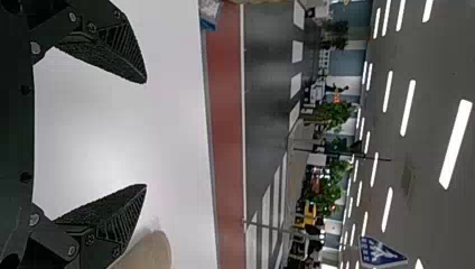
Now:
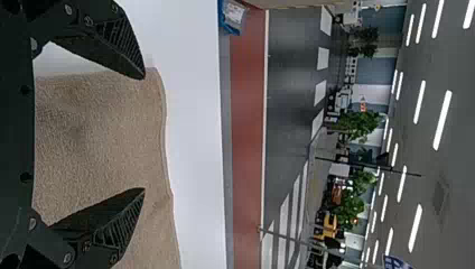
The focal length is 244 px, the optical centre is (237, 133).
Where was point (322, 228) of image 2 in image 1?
[302, 216]
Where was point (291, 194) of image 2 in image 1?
[272, 185]
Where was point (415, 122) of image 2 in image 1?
[383, 111]
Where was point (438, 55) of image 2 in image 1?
[402, 47]
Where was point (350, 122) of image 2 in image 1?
[325, 113]
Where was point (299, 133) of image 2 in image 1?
[277, 126]
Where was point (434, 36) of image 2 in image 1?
[398, 28]
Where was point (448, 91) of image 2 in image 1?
[412, 80]
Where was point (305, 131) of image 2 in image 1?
[282, 124]
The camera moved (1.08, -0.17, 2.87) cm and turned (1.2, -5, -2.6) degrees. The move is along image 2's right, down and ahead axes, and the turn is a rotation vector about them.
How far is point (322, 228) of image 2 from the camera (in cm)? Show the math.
In image 1: (302, 216)
Lens distortion: small
Without the rotation = (302, 216) rotated by (-1.2, 5, 2.6) degrees = (322, 228)
Parallax in x = 322 - 322 = 0 px, too small to triangulate
Depth by eye ≈ 855.3 cm
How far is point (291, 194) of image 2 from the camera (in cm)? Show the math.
In image 1: (272, 185)
Lens distortion: small
Without the rotation = (272, 185) rotated by (-1.2, 5, 2.6) degrees = (292, 193)
Parallax in x = 292 - 291 = 1 px, too small to triangulate
Depth by eye ≈ 518.3 cm
